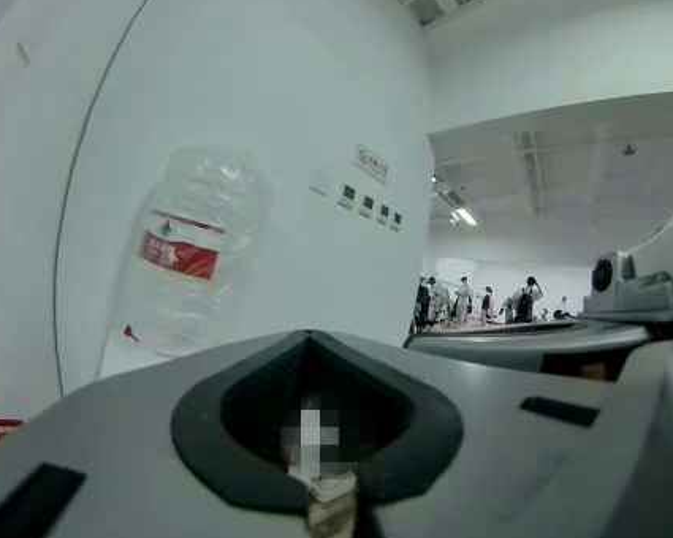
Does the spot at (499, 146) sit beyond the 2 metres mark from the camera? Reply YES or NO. YES.
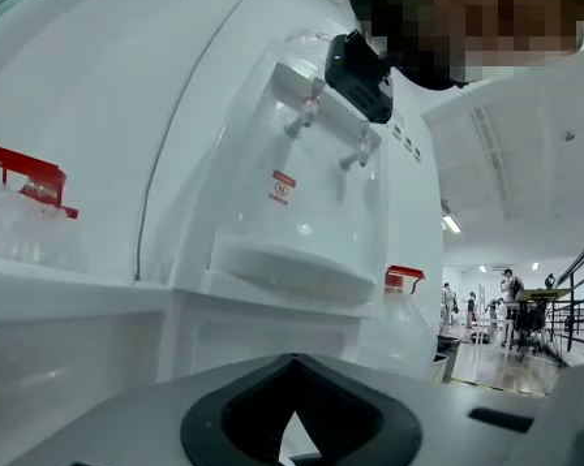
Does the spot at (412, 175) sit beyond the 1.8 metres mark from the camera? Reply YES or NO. NO.
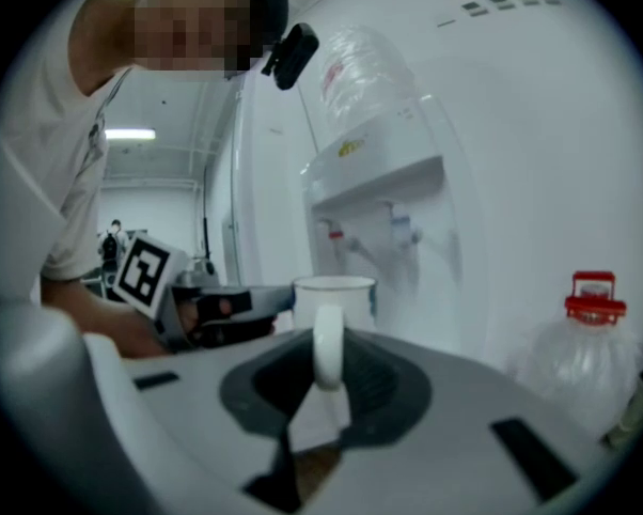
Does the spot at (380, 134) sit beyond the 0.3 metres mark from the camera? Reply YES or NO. NO.
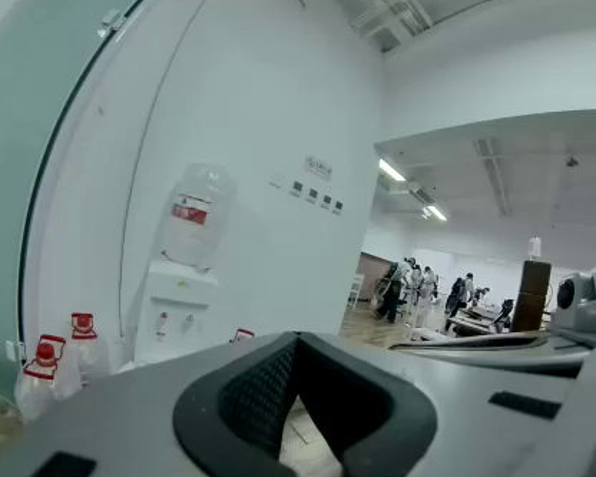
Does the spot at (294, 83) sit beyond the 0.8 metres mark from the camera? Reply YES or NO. YES.
